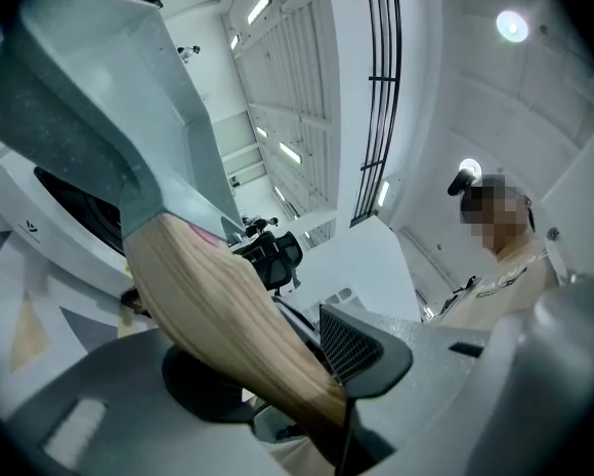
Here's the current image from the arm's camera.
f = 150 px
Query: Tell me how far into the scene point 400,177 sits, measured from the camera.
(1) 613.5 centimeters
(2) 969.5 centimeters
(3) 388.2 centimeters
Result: 3
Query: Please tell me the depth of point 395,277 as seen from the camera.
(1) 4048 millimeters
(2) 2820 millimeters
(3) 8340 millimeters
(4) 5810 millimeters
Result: 2
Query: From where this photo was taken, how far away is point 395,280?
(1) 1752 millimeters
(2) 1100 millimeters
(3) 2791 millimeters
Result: 3
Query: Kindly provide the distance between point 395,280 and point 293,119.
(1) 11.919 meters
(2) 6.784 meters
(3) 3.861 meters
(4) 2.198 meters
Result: 3
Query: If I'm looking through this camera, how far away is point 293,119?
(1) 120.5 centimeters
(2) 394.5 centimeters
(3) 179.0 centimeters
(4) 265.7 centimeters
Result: 4
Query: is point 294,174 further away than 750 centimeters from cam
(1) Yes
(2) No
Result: 2
